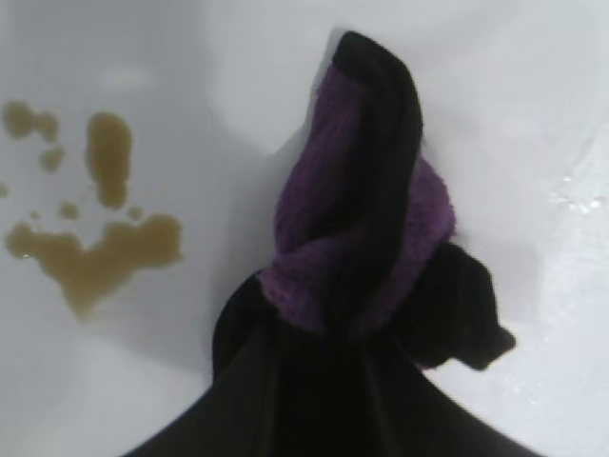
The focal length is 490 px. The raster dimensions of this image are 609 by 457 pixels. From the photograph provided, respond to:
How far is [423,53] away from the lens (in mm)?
128

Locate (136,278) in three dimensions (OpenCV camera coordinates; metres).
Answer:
(-0.051, 0.018, 0.146)

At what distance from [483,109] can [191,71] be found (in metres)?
0.080

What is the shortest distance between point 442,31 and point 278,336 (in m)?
0.087

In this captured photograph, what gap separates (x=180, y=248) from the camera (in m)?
0.143

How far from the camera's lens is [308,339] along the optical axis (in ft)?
0.325

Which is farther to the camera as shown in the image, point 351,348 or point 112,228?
point 112,228

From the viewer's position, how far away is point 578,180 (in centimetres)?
13.1

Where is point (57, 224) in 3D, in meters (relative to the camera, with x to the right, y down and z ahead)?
(-0.073, 0.002, 0.144)

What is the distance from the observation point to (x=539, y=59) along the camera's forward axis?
0.412 ft

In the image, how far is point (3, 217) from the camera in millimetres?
146

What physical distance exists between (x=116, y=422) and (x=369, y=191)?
113 mm

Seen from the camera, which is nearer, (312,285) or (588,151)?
(312,285)

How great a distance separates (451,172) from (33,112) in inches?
4.63

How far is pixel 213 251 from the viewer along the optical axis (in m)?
0.142

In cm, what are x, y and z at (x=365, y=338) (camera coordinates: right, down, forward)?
(1.2, 2.4, 9.9)

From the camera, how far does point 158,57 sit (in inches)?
5.35

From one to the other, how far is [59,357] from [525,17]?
16.7 centimetres

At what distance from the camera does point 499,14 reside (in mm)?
125

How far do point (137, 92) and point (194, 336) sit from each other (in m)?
0.073

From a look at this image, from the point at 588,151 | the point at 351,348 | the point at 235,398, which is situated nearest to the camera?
the point at 235,398

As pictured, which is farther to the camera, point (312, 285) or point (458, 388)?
point (458, 388)

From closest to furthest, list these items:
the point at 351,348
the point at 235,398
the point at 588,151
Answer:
the point at 235,398
the point at 351,348
the point at 588,151
